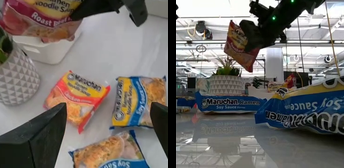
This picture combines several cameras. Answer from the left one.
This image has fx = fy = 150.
### For the next grasp on the orange Chicken packet at (77, 97), shift left or shift right?
left

### In the direction the fingers point, how far is the orange Chicken packet at (77, 97) ahead of the jaws?
8.5 inches

